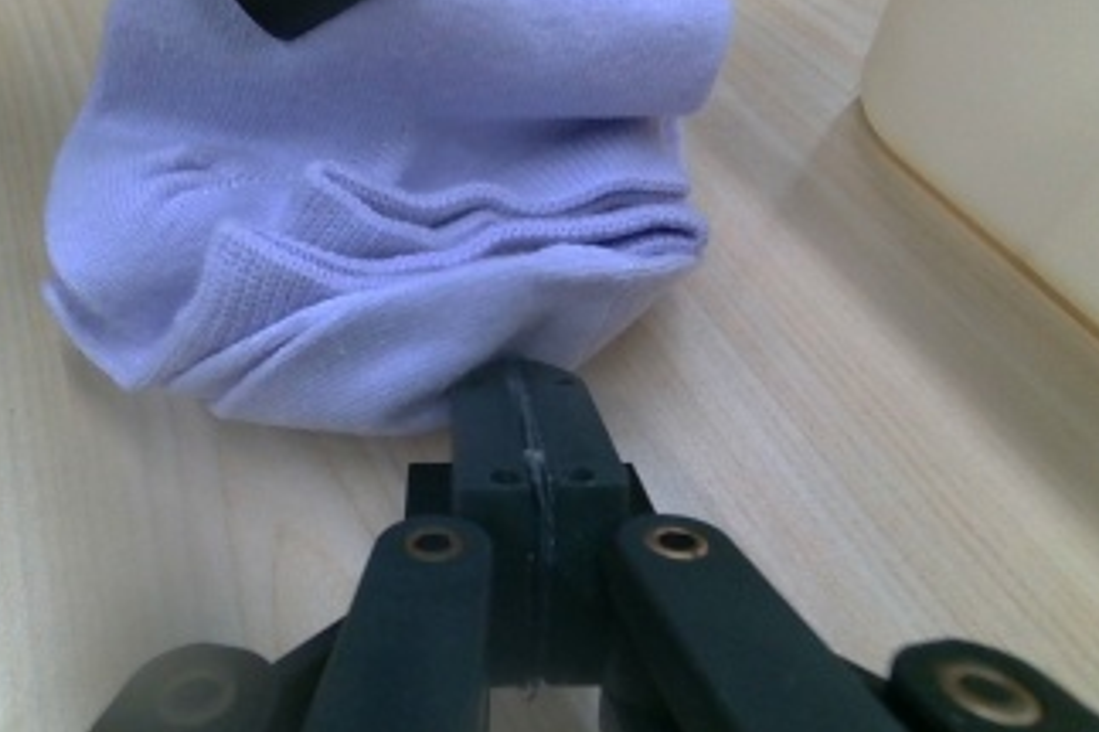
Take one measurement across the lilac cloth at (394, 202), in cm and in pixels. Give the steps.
True size ≈ 9.1 cm
Edges: (49, 202), (682, 202)
Size in pixels = 682 - 49 = 633 px
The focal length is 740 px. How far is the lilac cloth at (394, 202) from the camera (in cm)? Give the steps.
Distance from the camera = focal length · true size / size in pixels = 740 · 9.1 / 633 = 10.6 cm
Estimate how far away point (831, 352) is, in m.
0.12
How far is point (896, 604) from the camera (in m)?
0.10
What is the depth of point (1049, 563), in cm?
10.1
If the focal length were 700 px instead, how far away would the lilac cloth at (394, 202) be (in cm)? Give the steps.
Distance from the camera = focal length · true size / size in pixels = 700 · 9.1 / 633 = 10.1 cm
